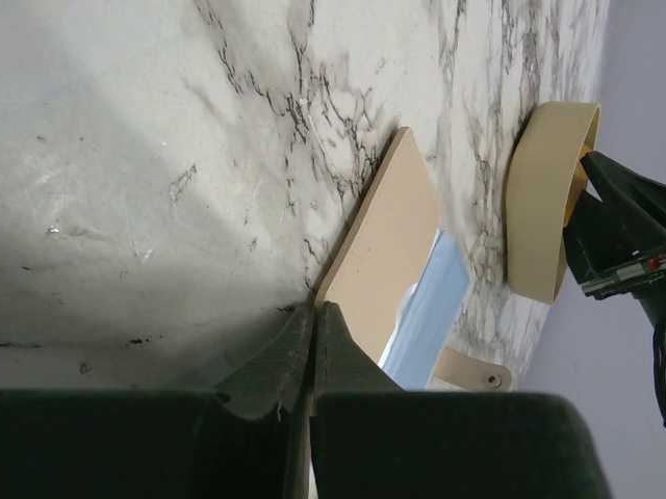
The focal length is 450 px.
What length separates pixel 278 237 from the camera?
13.1 cm

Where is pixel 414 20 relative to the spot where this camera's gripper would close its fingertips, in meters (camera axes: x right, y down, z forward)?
(0.035, -0.104, 0.014)

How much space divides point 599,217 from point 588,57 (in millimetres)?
264

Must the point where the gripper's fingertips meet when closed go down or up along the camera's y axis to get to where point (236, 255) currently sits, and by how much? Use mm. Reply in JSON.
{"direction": "up", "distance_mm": 19}

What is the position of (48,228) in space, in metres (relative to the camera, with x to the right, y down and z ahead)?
(-0.049, -0.004, 0.078)

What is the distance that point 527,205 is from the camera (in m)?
0.312

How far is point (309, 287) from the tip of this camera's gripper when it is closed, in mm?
8

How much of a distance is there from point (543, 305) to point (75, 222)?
796mm

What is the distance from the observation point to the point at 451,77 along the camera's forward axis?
0.202m

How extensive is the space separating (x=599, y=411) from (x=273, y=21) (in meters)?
0.869

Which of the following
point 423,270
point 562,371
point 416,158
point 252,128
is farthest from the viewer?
point 562,371

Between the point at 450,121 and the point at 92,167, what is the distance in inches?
6.71

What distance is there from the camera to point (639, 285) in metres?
0.313

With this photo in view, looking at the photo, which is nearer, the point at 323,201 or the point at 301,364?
the point at 301,364

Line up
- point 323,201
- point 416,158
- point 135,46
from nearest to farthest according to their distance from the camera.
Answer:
point 135,46 → point 323,201 → point 416,158

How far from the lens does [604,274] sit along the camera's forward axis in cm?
32.7

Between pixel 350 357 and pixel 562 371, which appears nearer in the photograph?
pixel 350 357

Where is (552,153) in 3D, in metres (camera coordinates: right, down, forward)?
(0.149, -0.065, 0.303)

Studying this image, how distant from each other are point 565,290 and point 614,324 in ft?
0.354

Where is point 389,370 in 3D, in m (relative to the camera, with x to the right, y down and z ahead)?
(0.027, 0.057, 0.211)

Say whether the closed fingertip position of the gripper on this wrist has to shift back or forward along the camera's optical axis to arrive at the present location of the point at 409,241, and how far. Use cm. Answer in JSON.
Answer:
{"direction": "forward", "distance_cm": 4.5}

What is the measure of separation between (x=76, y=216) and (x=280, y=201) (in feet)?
0.183

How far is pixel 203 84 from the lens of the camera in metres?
0.097

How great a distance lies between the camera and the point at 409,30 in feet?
0.529

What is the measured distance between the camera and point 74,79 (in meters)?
0.076

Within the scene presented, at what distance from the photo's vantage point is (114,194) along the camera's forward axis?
8.7 centimetres

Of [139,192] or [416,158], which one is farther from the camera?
[416,158]
